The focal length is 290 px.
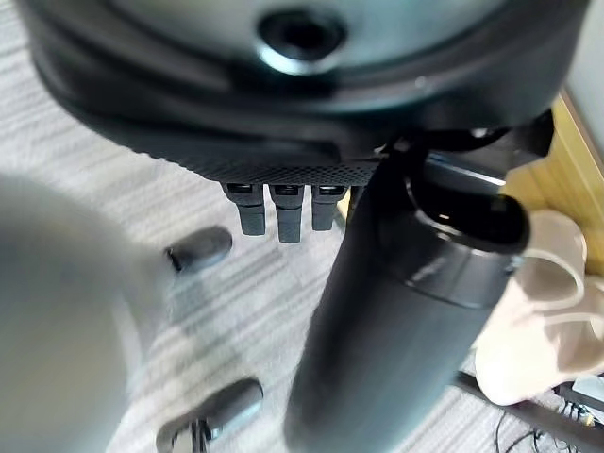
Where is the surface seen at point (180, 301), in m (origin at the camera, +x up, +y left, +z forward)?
(-0.117, 0.249, 0.528)

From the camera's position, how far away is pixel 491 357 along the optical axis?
0.335m

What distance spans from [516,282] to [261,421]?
1.648 ft

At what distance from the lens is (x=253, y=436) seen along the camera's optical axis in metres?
0.548

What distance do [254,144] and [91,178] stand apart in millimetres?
600

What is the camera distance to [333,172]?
0.079 m

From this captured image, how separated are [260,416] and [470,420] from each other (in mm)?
498

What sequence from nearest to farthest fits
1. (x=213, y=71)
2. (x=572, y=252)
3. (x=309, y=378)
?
(x=213, y=71), (x=309, y=378), (x=572, y=252)

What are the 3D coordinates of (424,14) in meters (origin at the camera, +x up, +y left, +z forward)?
(0.032, -0.015, 0.041)

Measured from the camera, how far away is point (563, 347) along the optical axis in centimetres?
34.9

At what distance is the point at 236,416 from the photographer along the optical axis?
51.2 cm

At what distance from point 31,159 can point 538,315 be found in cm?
81.0

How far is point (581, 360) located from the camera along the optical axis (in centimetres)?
33.9

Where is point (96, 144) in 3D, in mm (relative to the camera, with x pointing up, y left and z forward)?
(167, 394, 514)

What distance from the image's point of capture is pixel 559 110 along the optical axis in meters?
0.353

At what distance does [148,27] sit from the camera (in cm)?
4.2

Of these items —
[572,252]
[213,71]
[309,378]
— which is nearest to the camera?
[213,71]

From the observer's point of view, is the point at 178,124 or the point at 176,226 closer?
the point at 178,124

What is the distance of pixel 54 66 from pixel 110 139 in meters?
0.015

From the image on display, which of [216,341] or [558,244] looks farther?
[216,341]

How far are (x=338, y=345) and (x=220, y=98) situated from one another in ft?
0.178

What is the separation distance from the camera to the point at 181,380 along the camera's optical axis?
519mm

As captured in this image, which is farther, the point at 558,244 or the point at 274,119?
the point at 558,244
